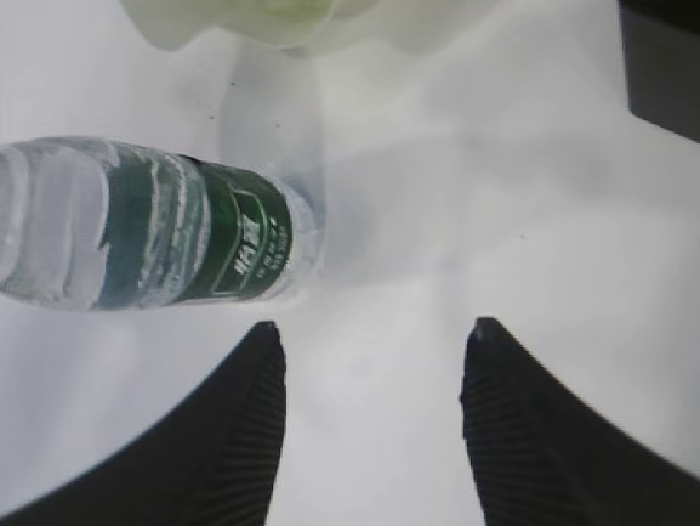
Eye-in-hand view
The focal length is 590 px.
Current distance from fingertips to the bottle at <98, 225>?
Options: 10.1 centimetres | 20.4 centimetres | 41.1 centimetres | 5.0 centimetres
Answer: 10.1 centimetres
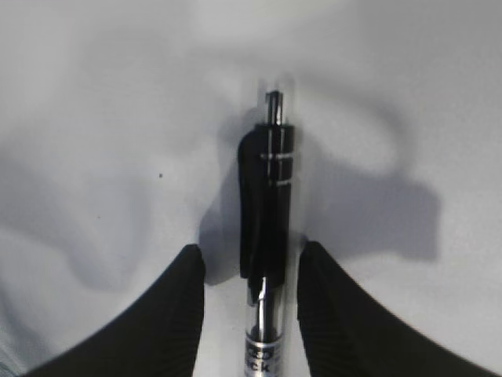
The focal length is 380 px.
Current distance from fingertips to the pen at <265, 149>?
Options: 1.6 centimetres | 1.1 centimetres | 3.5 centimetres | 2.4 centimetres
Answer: 3.5 centimetres
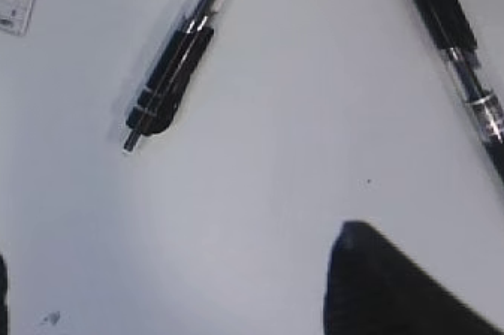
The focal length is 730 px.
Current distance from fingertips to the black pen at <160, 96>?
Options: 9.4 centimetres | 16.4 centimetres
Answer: 16.4 centimetres
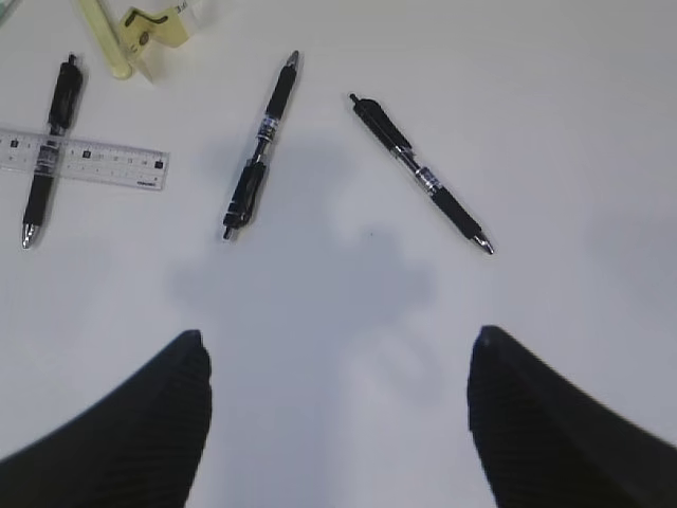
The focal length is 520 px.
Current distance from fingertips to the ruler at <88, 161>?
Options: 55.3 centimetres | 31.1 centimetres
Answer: 31.1 centimetres
